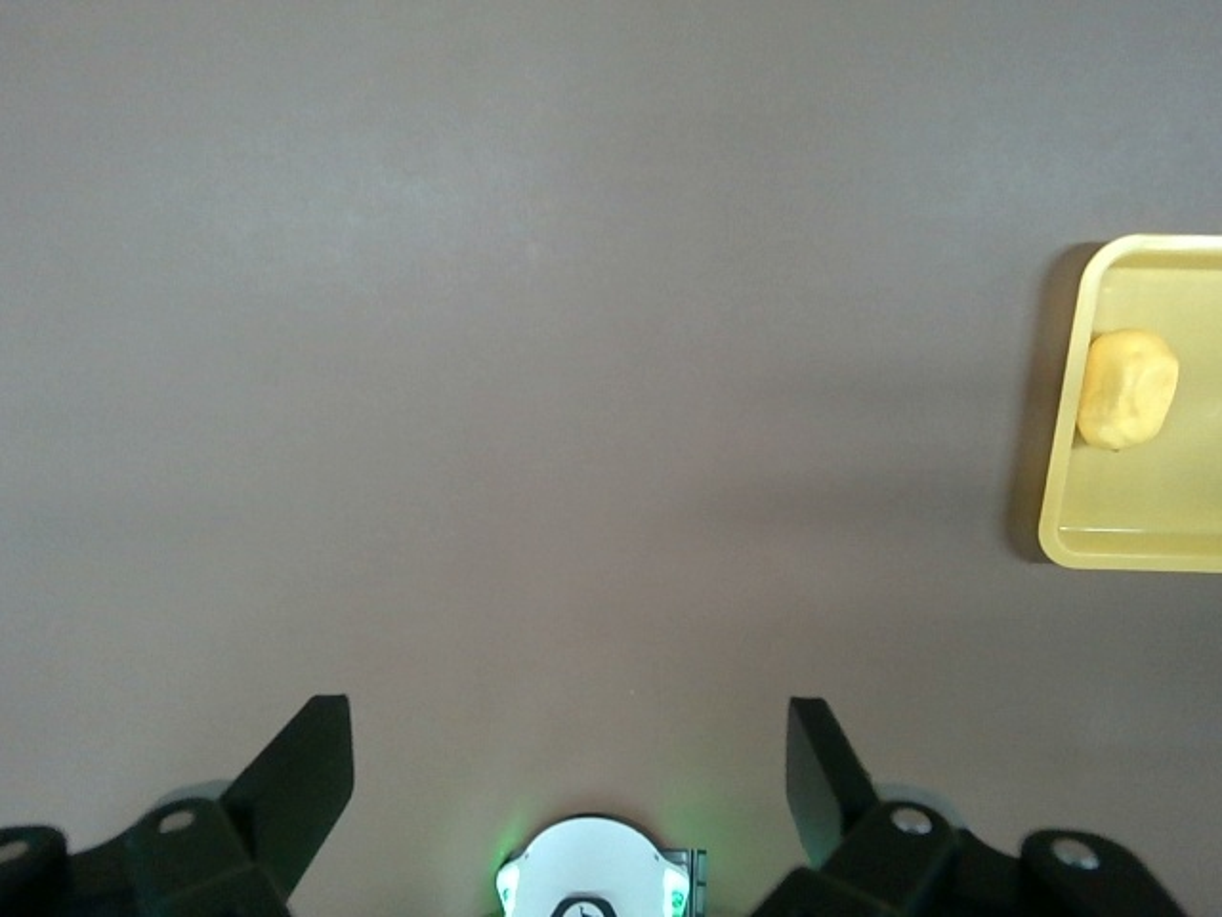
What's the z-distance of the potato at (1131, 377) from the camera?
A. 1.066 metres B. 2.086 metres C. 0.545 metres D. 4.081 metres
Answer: C.
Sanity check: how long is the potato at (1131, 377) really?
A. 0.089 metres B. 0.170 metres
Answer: A.
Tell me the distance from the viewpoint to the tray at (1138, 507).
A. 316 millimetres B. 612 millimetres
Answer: B.
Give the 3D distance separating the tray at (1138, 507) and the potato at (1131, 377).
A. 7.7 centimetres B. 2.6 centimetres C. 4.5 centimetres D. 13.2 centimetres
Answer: D.
